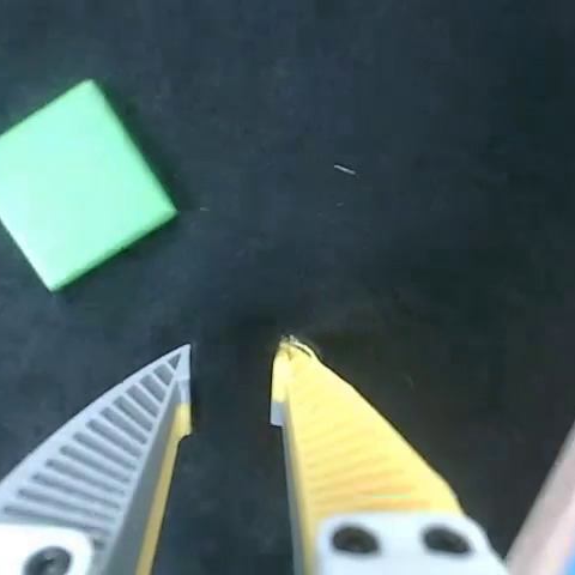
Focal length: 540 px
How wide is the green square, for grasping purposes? 35mm.
